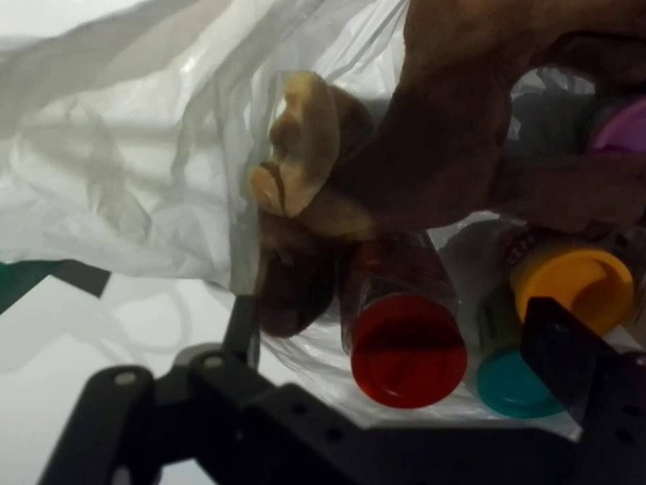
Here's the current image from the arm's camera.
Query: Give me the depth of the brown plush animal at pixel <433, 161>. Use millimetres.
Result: Around 204 millimetres.
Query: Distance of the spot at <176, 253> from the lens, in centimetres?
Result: Roughly 18.7 centimetres from the viewpoint.
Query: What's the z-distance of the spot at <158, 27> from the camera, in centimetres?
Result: Maybe 14.0 centimetres.
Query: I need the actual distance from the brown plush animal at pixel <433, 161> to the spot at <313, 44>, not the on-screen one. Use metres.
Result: Around 0.079 metres.
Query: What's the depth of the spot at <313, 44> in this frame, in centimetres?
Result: 22.6 centimetres.
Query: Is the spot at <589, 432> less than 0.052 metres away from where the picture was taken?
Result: no
